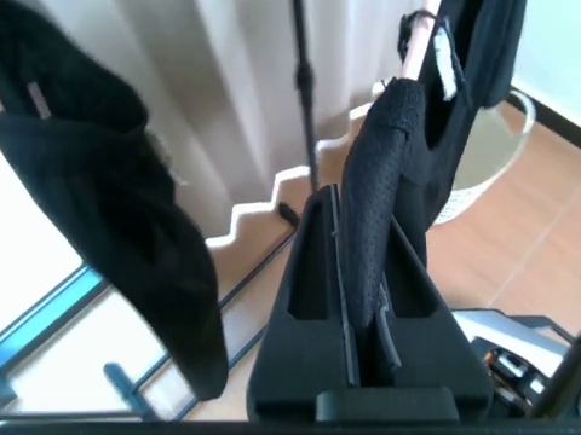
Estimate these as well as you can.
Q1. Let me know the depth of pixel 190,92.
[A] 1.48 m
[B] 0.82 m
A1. B

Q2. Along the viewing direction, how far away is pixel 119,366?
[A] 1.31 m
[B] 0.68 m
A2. A

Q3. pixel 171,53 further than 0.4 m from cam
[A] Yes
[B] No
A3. A

